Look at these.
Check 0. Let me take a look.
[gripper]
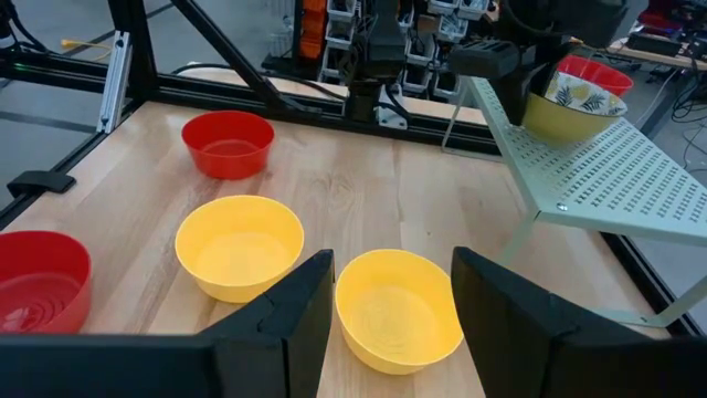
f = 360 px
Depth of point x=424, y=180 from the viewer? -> 21.4 inches
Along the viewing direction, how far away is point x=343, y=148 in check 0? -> 22.6 inches
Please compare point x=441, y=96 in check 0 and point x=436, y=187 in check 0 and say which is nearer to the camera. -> point x=436, y=187 in check 0
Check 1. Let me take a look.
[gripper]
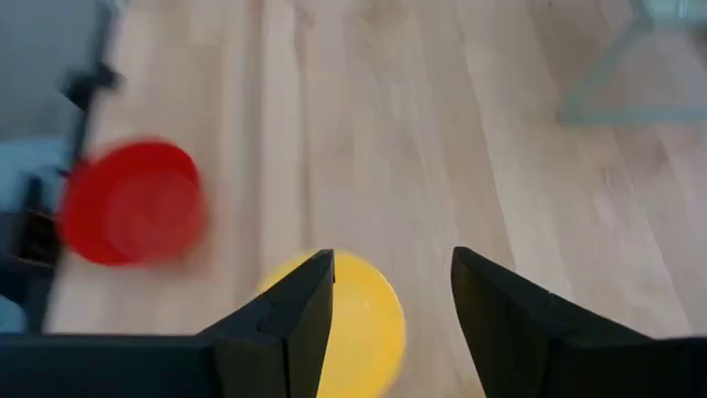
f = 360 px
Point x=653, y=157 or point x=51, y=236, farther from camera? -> point x=653, y=157
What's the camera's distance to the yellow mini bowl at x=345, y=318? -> 12.1 inches
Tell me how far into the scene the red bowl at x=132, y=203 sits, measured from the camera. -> 13.7 inches
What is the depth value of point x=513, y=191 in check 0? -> 22.1 inches
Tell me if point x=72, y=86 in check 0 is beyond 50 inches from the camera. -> no
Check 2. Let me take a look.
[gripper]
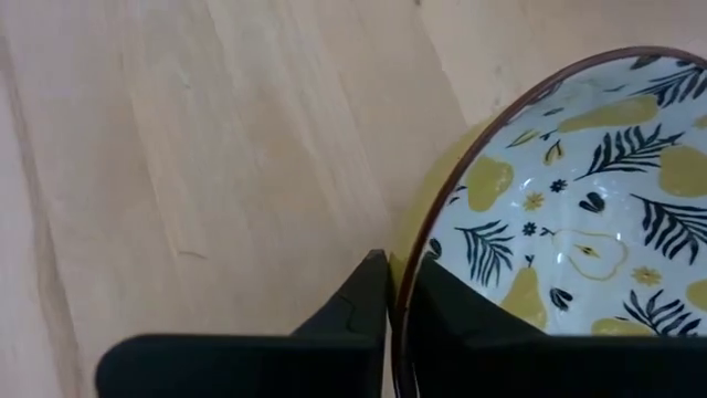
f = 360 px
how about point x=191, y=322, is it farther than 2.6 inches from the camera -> yes
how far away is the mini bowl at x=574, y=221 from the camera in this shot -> 5.2 inches
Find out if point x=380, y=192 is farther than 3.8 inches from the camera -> yes
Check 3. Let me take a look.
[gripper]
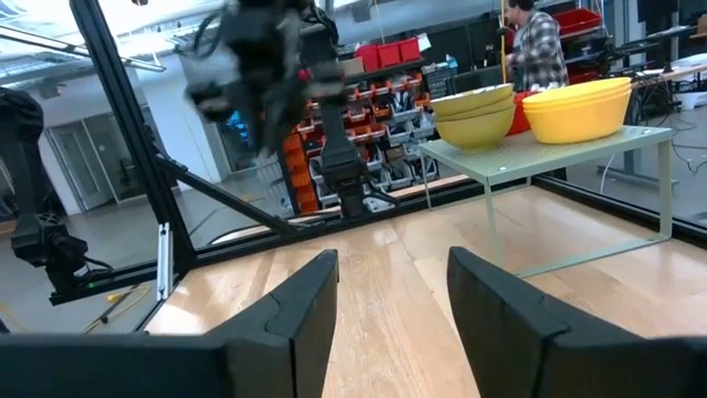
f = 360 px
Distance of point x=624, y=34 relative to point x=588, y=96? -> 202.2 inches
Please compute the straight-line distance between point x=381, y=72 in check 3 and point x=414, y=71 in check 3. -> 8.3 inches
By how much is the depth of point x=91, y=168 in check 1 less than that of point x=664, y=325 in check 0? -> 3.0 inches
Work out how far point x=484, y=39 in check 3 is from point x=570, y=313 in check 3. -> 193.5 inches
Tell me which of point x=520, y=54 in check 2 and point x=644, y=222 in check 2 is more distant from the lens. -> point x=520, y=54 in check 2
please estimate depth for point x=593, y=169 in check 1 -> 14.4 inches
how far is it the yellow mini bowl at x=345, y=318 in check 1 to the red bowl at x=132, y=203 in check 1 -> 9.3 inches
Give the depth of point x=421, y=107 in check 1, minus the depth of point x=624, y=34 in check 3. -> -149.0 inches
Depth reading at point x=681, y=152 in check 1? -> 14.7 inches
